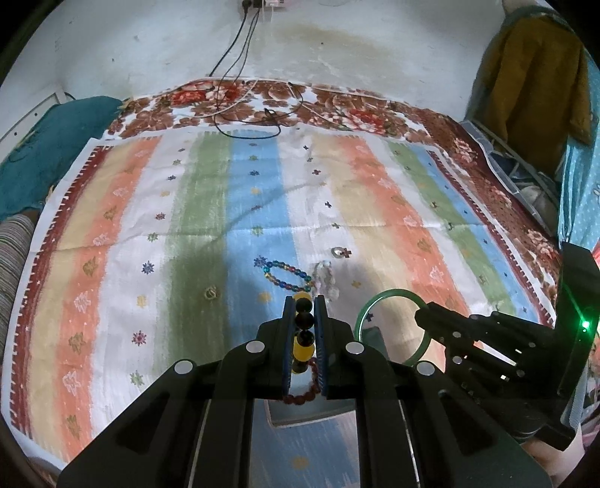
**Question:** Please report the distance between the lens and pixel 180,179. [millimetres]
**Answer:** 436

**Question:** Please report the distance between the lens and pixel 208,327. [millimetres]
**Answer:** 274

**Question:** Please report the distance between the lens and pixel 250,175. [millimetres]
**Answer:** 478

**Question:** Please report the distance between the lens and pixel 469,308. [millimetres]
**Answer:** 362

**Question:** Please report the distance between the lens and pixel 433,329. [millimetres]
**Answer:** 161

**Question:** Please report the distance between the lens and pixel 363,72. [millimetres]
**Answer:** 767

